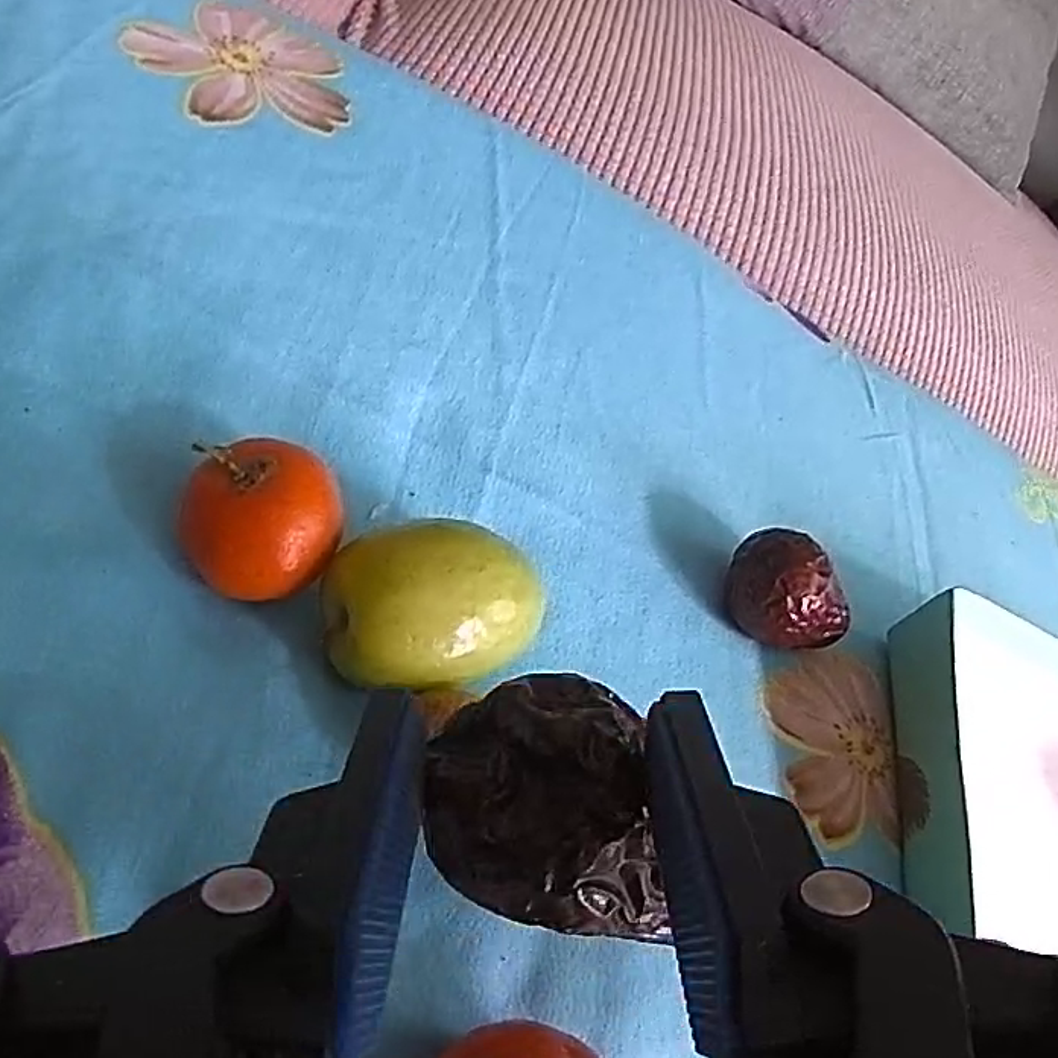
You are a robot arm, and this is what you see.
### Which wording, farther from or closer to, turns 'the green fruit located at x=435, y=602 is ___ the lens than the wrinkled dark date' into an incorrect statement?
closer to

### A list sorted from nearest to farthest from the camera puts the green fruit located at x=435, y=602 before the wrinkled dark date. Is that order correct or wrong?
wrong

